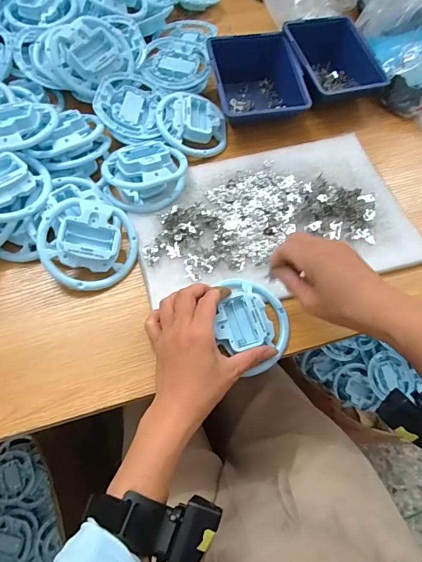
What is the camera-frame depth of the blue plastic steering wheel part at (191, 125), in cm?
51.2
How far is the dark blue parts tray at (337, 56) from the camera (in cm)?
56.4
